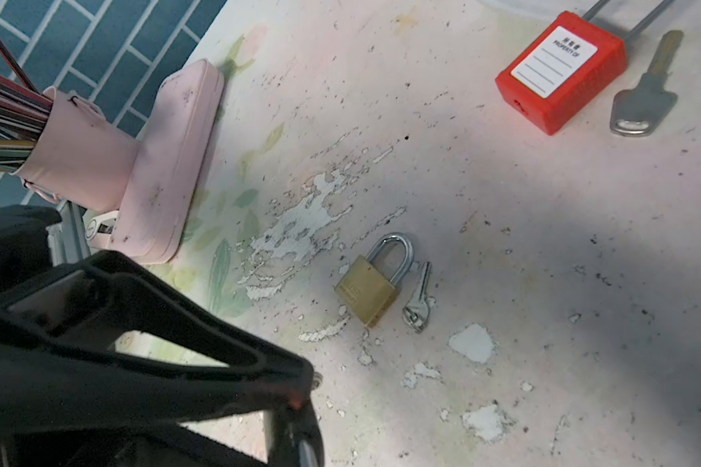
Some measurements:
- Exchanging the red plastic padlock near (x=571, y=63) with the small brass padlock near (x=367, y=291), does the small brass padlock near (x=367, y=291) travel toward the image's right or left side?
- right
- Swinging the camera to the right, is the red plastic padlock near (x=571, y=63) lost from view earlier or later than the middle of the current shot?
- later
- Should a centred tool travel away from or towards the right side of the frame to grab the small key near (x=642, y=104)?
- towards
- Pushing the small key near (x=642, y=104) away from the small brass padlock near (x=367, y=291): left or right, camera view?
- right
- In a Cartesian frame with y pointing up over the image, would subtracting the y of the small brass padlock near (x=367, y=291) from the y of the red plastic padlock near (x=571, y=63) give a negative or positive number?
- positive
